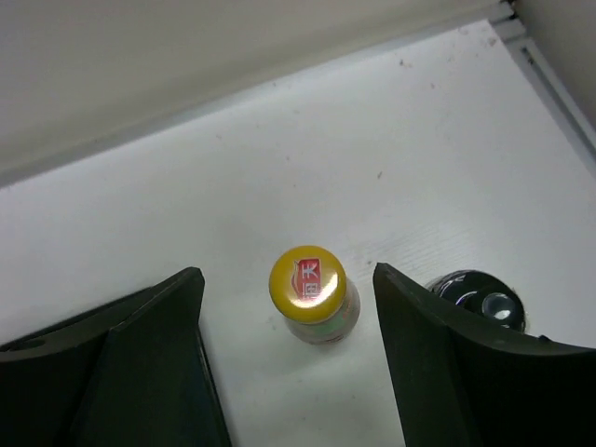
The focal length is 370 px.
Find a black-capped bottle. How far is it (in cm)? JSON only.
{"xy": [480, 294], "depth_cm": 19.4}
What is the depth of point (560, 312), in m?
0.315
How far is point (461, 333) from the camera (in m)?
0.077
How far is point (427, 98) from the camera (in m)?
0.395
